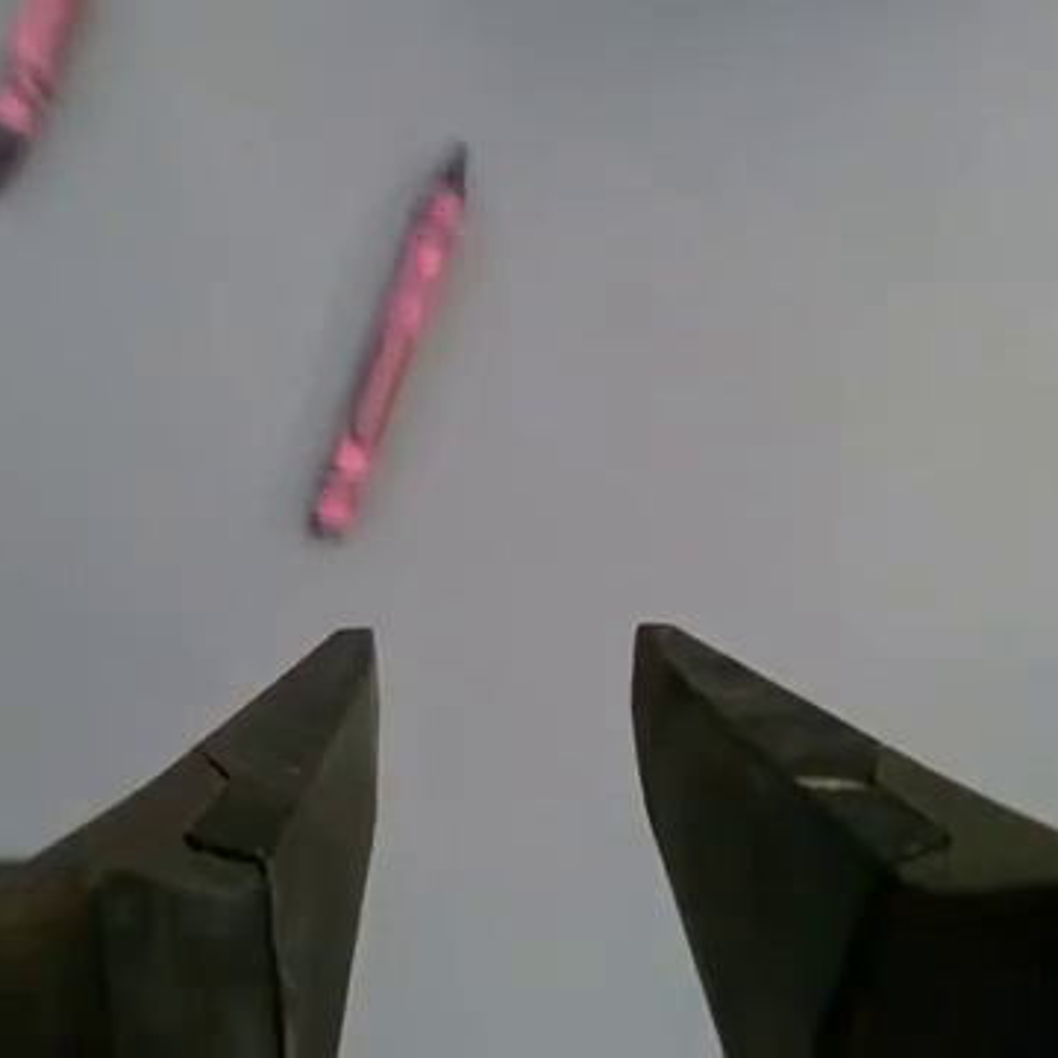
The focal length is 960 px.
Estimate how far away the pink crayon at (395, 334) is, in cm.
21.4
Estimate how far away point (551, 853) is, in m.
0.24
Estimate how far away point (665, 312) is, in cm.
23.8
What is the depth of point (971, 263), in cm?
27.7
